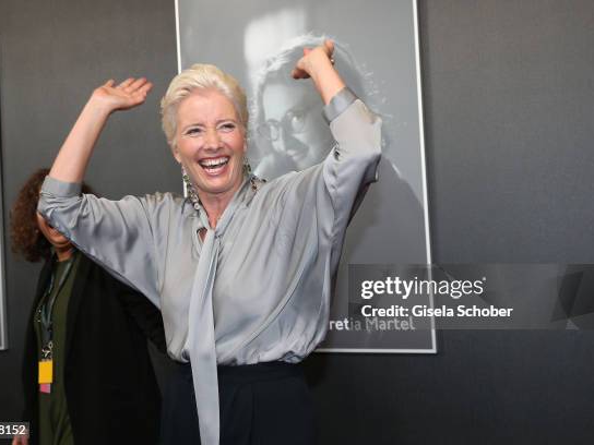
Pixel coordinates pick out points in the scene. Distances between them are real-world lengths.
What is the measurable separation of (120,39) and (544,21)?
183 cm

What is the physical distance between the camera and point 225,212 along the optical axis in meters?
1.60

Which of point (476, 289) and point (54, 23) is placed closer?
point (476, 289)

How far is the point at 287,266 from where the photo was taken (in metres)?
1.54

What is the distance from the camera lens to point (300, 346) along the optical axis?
5.00ft

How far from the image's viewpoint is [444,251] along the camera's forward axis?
2.55m

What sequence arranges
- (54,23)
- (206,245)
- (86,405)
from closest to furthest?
(206,245), (86,405), (54,23)

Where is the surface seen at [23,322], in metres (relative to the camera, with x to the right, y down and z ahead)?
(-1.33, 0.48, 3.16)

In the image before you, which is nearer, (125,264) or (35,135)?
(125,264)

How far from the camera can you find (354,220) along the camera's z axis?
261 centimetres

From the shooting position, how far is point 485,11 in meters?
2.52

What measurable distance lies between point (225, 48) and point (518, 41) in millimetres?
1176

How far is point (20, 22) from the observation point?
10.4 feet

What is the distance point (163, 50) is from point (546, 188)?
5.69 feet

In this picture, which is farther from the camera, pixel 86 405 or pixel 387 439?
pixel 387 439

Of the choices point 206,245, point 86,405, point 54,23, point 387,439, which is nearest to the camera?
point 206,245

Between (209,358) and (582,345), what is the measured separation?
155cm

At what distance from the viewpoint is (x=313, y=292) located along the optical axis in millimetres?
1549

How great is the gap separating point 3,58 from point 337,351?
85.3 inches

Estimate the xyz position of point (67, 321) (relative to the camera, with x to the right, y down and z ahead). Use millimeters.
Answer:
(-809, 348, 2292)

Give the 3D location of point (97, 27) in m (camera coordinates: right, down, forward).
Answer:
(-0.93, -0.91, 3.05)

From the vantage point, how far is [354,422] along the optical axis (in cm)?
268

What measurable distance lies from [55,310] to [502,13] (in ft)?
6.58
